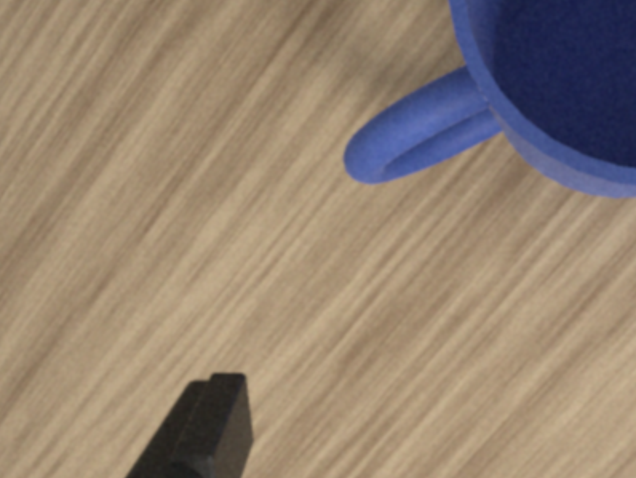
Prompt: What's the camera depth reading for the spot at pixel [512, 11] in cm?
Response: 18.9 centimeters

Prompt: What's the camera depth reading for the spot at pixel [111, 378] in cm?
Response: 24.1 centimeters

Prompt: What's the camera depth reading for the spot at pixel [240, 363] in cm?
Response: 22.5 centimeters

